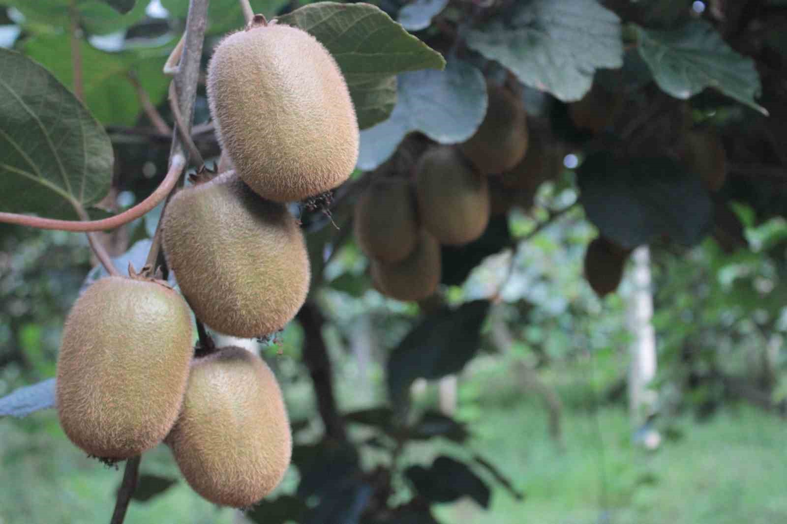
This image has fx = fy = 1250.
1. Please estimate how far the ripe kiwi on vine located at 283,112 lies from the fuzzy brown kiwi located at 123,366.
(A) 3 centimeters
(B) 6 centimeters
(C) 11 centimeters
(C) 11 centimeters
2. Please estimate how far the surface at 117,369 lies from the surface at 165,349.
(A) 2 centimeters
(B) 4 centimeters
(A) 2 centimeters
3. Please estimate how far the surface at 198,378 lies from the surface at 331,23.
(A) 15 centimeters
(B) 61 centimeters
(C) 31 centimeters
(A) 15 centimeters
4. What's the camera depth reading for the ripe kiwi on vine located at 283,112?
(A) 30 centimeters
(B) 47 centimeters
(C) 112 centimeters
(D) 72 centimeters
(B) 47 centimeters
